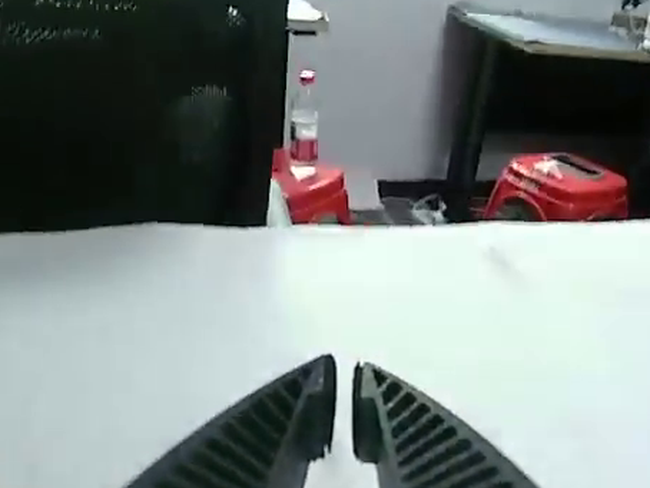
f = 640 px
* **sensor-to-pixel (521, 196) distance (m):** 1.59
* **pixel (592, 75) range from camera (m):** 2.06
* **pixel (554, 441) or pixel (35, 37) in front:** pixel (554, 441)
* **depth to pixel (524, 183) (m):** 1.57
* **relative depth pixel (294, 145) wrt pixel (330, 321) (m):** 1.00
